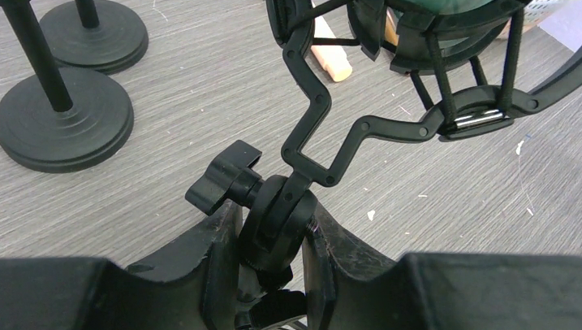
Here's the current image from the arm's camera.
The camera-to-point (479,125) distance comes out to 94 mm.
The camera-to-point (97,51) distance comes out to 341 mm.
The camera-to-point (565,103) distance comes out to 500 mm.
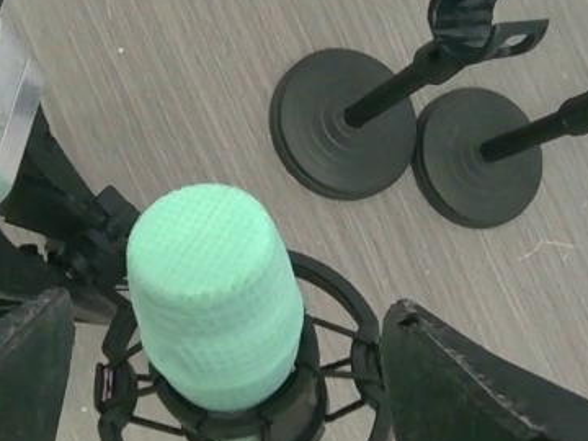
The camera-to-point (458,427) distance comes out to 99 mm.
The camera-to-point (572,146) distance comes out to 595 mm.
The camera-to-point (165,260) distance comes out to 156 mm.
